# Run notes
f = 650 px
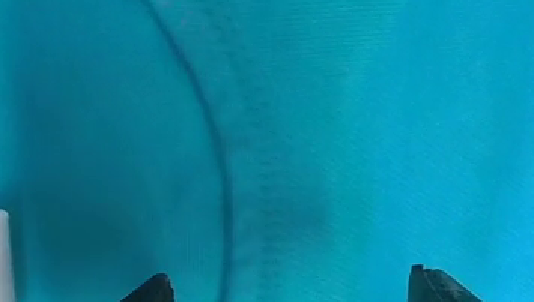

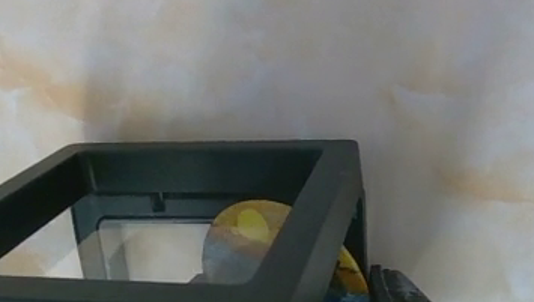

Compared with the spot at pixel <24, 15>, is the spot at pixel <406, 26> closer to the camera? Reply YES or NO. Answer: YES
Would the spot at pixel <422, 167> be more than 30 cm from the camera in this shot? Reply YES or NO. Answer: NO
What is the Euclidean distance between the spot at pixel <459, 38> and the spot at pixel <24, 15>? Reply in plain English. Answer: The segment joining the spot at pixel <459, 38> and the spot at pixel <24, 15> has a length of 10.0 cm.
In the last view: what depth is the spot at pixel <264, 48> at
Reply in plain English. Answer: From where the picture was taken, the spot at pixel <264, 48> is about 14.5 cm away.
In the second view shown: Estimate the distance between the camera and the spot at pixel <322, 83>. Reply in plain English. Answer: In camera coordinates, the spot at pixel <322, 83> has a depth of 14.3 cm.
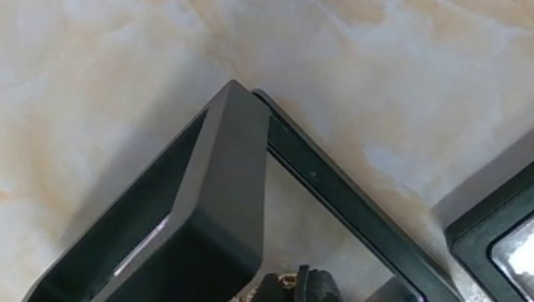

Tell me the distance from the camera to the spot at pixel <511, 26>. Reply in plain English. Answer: The distance from the camera to the spot at pixel <511, 26> is 13.9 cm.
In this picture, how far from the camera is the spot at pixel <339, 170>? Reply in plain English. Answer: Along the camera's viewing axis, the spot at pixel <339, 170> is 14.8 cm out.
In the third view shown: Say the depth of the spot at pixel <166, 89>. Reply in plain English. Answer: By my estimate, the spot at pixel <166, 89> is 14.9 cm from the camera.
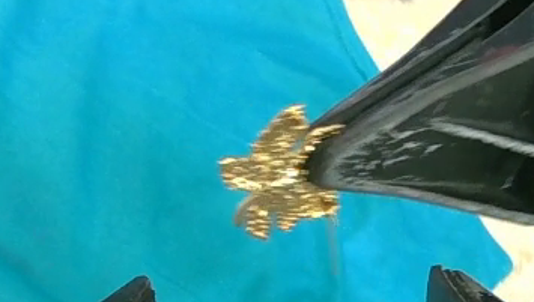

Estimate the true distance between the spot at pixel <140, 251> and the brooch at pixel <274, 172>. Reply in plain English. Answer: The estimated distance from the brooch at pixel <274, 172> to the spot at pixel <140, 251> is 24.2 cm.
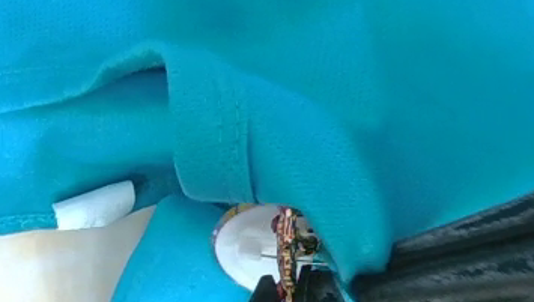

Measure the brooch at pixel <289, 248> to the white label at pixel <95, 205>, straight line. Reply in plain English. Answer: As the crow flies, the brooch at pixel <289, 248> to the white label at pixel <95, 205> is 9.0 cm.
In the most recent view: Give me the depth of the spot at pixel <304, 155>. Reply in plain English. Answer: From where the picture was taken, the spot at pixel <304, 155> is about 13.9 cm away.
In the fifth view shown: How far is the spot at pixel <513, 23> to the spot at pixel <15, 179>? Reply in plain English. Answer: Measured in 3D, the distance from the spot at pixel <513, 23> to the spot at pixel <15, 179> is 18.9 cm.
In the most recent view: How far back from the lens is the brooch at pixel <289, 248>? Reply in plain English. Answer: Relative to the camera, the brooch at pixel <289, 248> sits at a depth of 13.6 cm.
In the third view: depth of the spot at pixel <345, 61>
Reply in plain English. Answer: The z-distance from the camera to the spot at pixel <345, 61> is 14.4 cm.
